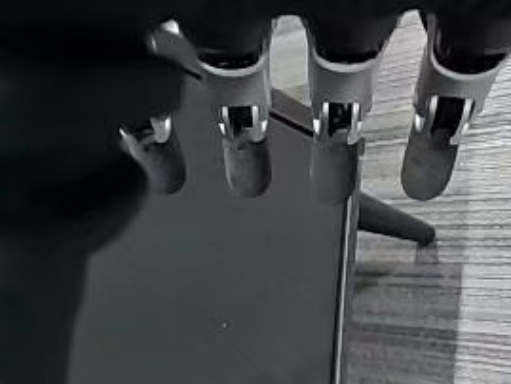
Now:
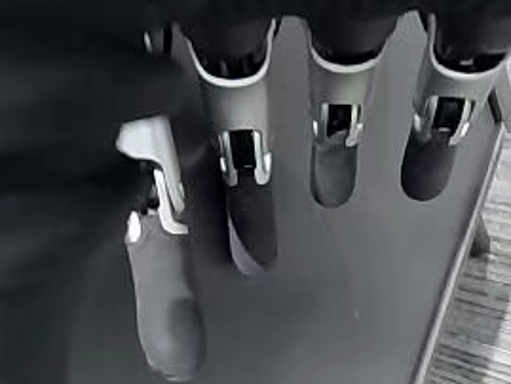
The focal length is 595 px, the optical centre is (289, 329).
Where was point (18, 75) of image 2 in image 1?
on the gripper
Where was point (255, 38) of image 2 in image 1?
on the gripper
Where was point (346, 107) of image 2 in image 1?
on the gripper
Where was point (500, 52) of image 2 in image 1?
on the gripper
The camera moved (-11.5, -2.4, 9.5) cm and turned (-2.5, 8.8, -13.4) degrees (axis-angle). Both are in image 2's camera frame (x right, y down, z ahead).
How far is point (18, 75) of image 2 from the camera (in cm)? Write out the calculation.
Same point in image 1: it moves with the camera, so can't triangulate
Estimated depth: about 5.3 cm
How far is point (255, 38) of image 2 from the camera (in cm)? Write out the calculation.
Same point in image 1: it moves with the camera, so can't triangulate
Estimated depth: about 11.6 cm
